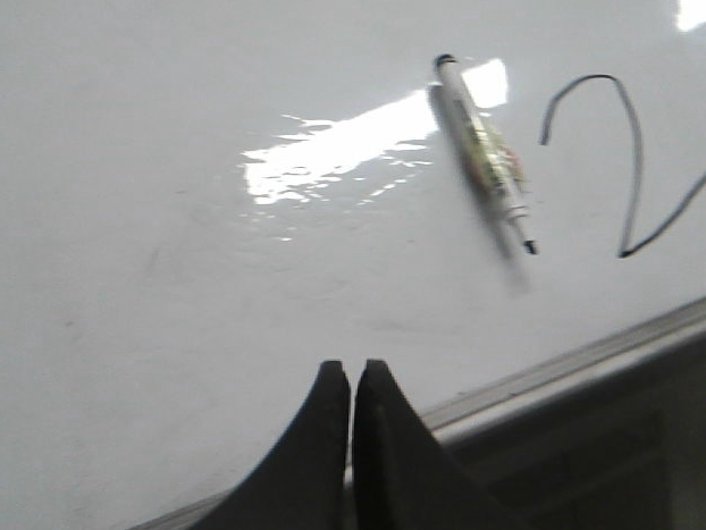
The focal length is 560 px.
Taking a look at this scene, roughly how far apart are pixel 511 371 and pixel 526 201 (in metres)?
0.102

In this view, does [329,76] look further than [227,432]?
Yes

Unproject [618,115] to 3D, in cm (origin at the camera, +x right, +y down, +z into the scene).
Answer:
(17.0, -9.6, 35.8)

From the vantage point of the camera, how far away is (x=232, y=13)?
14.18 inches

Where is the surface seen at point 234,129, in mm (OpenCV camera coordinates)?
(-72, -82, 336)

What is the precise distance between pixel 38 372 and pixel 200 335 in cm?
8.1

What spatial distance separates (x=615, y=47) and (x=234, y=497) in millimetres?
401

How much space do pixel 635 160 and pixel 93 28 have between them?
0.348 meters

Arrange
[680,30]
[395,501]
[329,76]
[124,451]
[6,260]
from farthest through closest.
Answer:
[680,30] > [329,76] > [6,260] > [124,451] > [395,501]

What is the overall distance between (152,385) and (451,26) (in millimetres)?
289

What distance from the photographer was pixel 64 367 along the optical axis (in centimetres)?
28.9

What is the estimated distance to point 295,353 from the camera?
29.8cm

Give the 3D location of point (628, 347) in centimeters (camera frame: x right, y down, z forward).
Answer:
(14.8, 4.4, 30.6)

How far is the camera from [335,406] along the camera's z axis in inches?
3.68

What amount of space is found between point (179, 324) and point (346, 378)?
21.4 centimetres

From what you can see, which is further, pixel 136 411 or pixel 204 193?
pixel 204 193

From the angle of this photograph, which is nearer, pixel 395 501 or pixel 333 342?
pixel 395 501

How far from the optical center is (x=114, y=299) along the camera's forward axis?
301 millimetres

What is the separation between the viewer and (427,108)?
35.0 centimetres

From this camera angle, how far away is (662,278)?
32.3cm

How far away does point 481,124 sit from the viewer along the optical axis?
32.7 cm

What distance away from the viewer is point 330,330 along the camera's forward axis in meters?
0.303

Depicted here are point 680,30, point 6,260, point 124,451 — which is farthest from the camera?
point 680,30
